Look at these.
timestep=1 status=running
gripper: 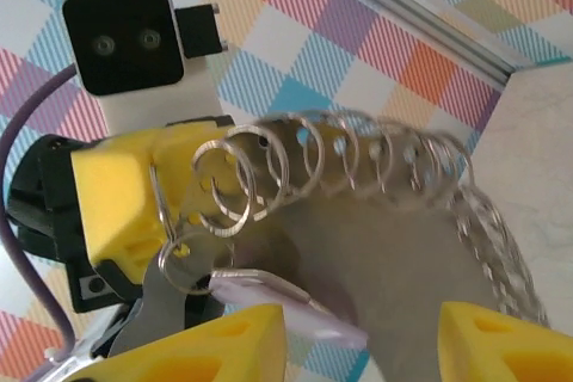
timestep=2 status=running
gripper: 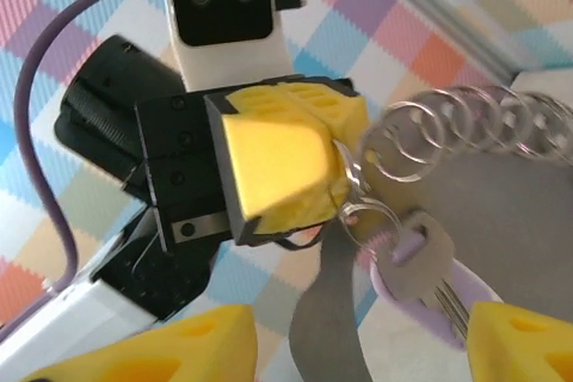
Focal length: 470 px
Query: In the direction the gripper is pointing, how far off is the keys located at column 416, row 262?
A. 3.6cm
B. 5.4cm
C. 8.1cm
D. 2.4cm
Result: A.
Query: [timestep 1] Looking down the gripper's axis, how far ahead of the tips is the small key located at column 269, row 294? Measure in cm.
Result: 2.3cm
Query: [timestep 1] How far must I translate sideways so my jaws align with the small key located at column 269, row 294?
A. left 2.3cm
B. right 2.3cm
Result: A.
